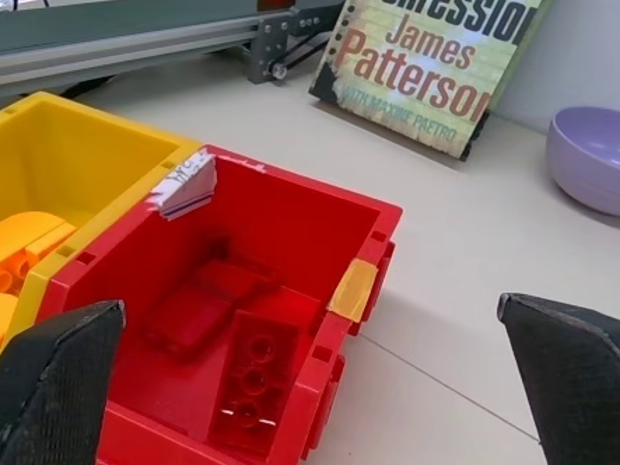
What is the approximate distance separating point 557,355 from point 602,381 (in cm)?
1.1

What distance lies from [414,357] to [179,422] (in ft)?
0.471

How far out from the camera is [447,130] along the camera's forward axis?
0.523m

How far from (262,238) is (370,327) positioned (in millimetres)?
85

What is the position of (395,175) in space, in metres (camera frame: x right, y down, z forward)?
(0.075, -0.050, 0.505)

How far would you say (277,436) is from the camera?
0.628ft

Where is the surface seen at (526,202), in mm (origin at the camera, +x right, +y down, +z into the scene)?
(189, -26, 505)

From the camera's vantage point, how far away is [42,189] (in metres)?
0.350

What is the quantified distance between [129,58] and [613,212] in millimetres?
434

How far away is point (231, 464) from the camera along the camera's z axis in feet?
0.642

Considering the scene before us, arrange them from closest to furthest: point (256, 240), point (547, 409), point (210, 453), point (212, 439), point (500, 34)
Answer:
1. point (547, 409)
2. point (210, 453)
3. point (212, 439)
4. point (256, 240)
5. point (500, 34)

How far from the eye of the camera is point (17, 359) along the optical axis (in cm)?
6.9

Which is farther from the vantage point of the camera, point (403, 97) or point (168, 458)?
point (403, 97)

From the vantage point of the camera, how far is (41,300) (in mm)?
210

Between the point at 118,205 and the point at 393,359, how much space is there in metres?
0.176

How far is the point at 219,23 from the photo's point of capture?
1.749ft

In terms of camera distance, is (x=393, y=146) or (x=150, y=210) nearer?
(x=150, y=210)

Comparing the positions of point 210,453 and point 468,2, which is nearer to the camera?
point 210,453

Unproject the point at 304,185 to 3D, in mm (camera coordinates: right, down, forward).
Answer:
(-3, -26, 314)

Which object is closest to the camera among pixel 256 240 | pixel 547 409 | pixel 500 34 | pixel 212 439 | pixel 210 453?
pixel 547 409

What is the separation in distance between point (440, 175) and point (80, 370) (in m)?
0.473

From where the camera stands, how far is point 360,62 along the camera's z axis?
554 mm

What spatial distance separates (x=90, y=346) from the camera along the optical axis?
0.081 meters
